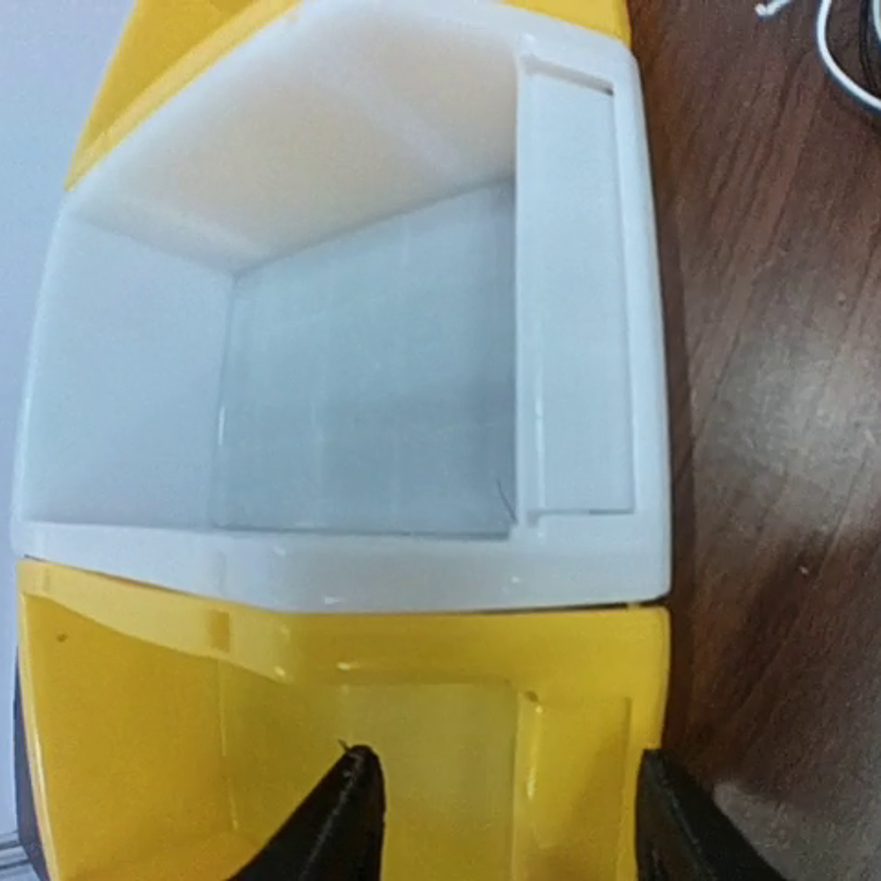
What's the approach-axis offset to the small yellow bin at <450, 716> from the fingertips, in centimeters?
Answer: Around 5.0 centimeters to go.
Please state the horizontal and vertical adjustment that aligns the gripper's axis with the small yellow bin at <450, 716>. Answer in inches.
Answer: Move 0.6 inches left and 1.6 inches down.
